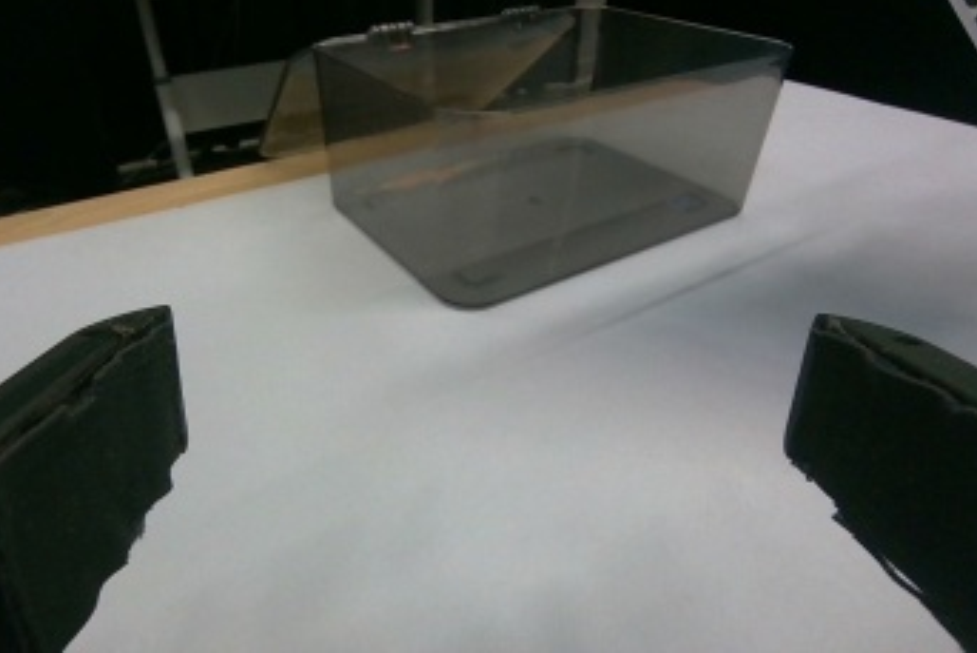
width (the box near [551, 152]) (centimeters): 25.7
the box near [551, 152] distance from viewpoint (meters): 0.279
